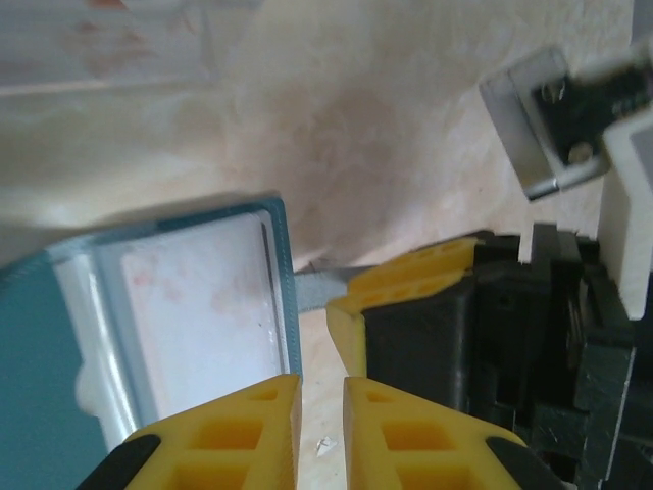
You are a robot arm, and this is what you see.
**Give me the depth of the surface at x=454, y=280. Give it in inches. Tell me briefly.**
Looking through the camera, the surface at x=454, y=280 is about 5.2 in away.

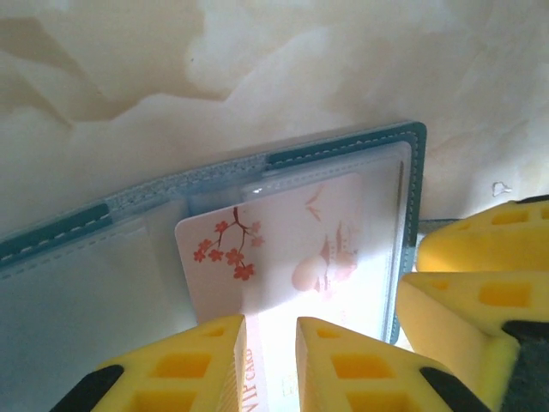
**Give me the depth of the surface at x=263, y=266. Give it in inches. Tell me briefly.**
Looking through the camera, the surface at x=263, y=266 is about 3.8 in away.

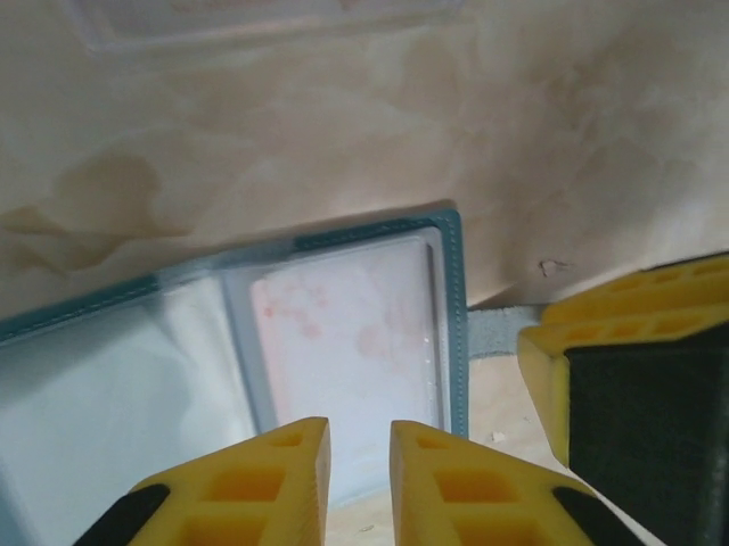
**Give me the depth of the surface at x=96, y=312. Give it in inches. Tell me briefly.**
Looking through the camera, the surface at x=96, y=312 is about 4.9 in away.

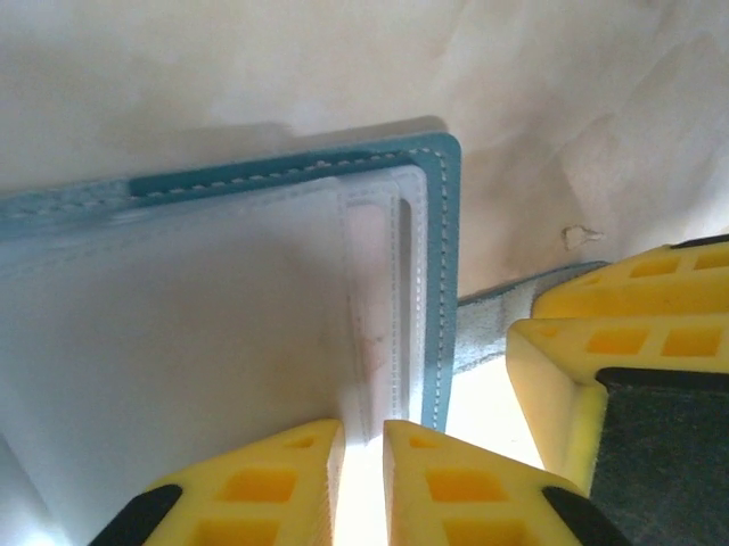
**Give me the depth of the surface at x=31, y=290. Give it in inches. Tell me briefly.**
Looking through the camera, the surface at x=31, y=290 is about 2.3 in away.

